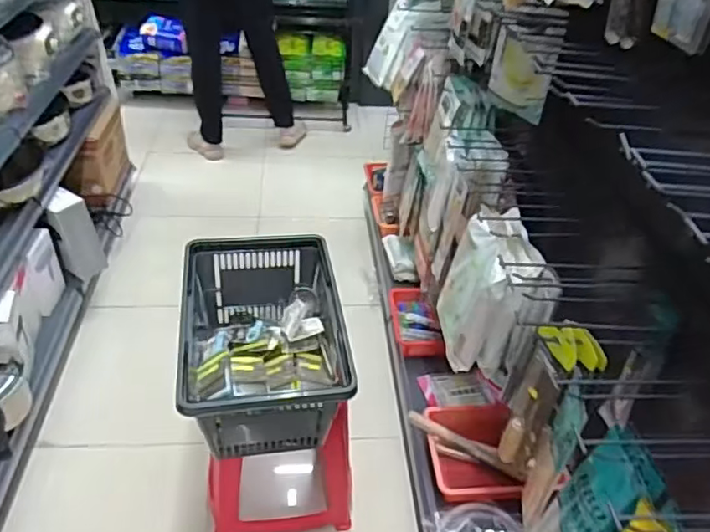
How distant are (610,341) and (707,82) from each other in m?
0.515

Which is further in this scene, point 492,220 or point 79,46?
point 79,46

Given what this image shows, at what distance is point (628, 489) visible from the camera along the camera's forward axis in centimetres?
81.6

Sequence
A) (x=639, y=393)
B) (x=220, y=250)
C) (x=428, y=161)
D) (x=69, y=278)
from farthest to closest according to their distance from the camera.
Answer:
(x=69, y=278) > (x=428, y=161) > (x=220, y=250) > (x=639, y=393)

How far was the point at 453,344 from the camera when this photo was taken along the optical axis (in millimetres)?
1393

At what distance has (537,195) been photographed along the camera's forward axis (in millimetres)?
1769

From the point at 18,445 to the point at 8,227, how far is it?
61.4 cm

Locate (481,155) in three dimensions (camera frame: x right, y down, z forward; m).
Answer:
(0.334, -0.292, 1.559)

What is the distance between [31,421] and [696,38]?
74.70 inches

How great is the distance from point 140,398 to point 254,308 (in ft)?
3.252

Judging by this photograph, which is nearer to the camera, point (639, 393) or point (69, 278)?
point (639, 393)

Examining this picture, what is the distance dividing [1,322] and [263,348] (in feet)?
2.837

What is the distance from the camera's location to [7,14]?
1.681 metres

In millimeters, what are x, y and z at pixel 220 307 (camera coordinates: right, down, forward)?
(-331, 102, 1459)

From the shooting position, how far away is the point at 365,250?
2590mm

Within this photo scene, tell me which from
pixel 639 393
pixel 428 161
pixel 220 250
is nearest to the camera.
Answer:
pixel 639 393

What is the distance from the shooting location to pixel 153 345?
7.404ft

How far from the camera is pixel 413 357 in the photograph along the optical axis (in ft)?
6.209

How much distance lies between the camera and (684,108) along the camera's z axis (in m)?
0.975

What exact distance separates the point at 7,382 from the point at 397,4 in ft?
5.881

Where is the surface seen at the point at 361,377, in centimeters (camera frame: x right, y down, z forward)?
(2.3, 41.8, 221.1)

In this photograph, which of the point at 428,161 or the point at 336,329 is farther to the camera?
the point at 428,161

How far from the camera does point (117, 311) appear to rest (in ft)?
7.064
